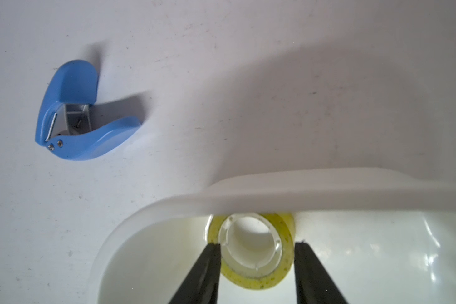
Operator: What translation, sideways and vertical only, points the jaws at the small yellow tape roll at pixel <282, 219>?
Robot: Right 1.4 cm, up 0.5 cm.
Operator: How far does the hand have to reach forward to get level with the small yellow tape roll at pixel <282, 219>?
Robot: About 1.4 cm.
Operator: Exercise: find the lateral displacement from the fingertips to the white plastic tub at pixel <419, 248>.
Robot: Right 8.6 cm.
